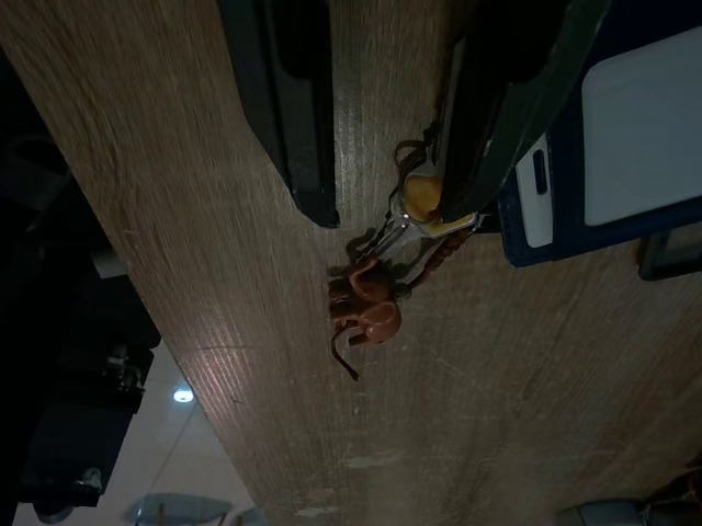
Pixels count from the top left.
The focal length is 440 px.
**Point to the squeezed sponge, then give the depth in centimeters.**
I can't find the squeezed sponge in this picture.

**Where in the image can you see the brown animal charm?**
(373,301)

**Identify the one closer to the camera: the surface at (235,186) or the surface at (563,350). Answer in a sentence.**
Comparing how far the surface at (235,186) and the surface at (563,350) are from the camera, the nearer is the surface at (235,186).

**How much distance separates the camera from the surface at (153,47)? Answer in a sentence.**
The z-distance from the camera to the surface at (153,47) is 9.8cm.

